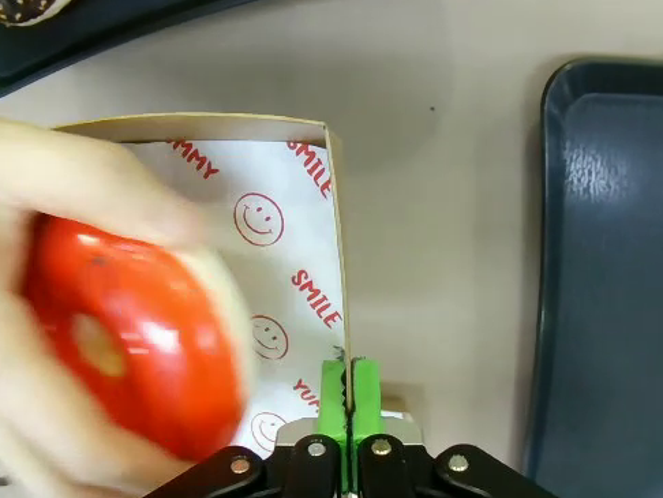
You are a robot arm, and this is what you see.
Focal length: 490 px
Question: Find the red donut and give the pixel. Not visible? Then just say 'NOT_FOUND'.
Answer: x=134, y=334

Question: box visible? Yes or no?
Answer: Yes

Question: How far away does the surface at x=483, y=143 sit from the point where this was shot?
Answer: ~28.5 centimeters

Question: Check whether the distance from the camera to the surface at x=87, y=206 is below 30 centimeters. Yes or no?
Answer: Yes

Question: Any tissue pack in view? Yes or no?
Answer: No

